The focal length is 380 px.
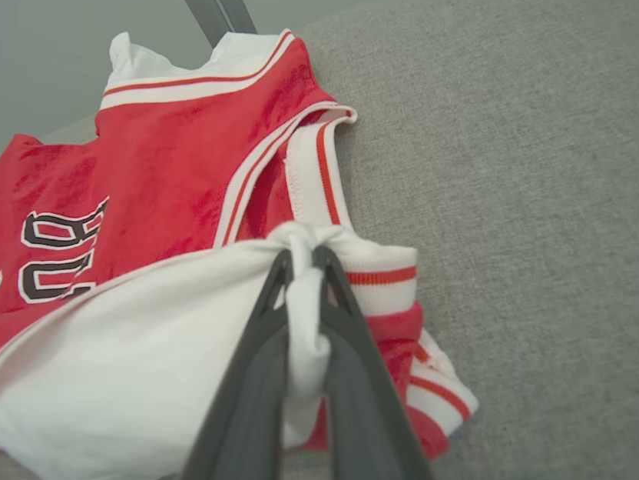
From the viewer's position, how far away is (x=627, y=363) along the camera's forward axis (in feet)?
0.371

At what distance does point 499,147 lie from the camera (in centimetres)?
16.5

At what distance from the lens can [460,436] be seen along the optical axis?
0.114 m

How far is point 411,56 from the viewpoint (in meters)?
0.218

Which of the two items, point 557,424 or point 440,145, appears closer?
point 557,424

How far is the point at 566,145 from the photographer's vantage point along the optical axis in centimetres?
15.7

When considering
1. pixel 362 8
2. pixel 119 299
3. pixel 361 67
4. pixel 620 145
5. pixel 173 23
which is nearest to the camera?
pixel 119 299

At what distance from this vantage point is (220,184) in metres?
0.185

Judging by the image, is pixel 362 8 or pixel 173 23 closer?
pixel 362 8

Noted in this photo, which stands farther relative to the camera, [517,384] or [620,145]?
[620,145]

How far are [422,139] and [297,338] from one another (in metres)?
0.135

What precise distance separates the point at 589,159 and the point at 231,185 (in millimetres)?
147

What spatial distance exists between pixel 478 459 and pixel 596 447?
0.030 meters

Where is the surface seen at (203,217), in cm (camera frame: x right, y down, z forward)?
(-5.5, -1.1, 17.7)

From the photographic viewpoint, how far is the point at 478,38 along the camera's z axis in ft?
0.691

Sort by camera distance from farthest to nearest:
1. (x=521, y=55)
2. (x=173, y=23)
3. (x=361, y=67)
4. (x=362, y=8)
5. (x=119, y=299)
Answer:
1. (x=173, y=23)
2. (x=362, y=8)
3. (x=361, y=67)
4. (x=521, y=55)
5. (x=119, y=299)

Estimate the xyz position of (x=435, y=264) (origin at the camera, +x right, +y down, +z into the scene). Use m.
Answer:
(0.042, 0.009, 0.144)

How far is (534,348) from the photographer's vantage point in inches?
4.76

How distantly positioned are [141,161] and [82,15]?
1.566 feet

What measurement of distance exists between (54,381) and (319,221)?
104mm

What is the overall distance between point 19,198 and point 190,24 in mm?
431

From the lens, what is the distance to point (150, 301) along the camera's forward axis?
4.22 inches

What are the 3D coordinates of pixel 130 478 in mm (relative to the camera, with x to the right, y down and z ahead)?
(-58, 73, 112)
